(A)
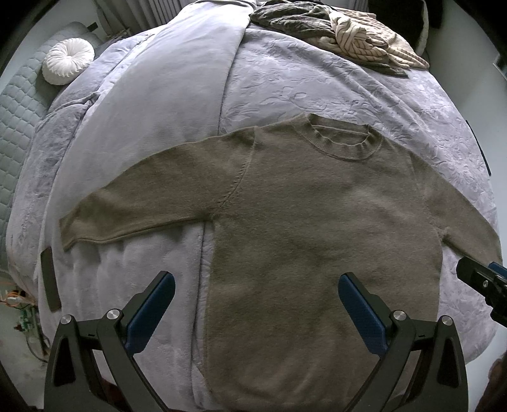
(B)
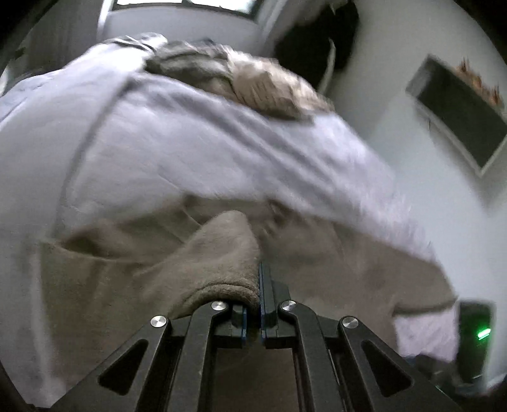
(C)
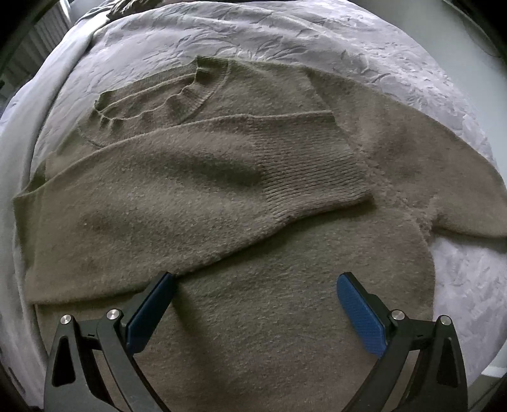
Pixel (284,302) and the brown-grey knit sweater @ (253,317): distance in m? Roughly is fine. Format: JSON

{"value_m": 0.02}

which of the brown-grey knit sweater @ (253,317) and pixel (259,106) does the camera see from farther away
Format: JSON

{"value": "pixel (259,106)"}

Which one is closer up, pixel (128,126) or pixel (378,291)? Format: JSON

{"value": "pixel (378,291)"}

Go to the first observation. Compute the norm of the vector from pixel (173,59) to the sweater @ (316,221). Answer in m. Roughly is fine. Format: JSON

{"value_m": 0.62}

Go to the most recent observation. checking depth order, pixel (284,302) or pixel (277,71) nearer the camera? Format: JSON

{"value": "pixel (284,302)"}

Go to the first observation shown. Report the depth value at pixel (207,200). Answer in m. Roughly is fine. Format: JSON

{"value_m": 0.29}

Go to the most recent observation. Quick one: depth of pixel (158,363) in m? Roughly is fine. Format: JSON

{"value_m": 0.10}

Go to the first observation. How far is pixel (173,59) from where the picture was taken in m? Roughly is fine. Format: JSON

{"value_m": 0.42}

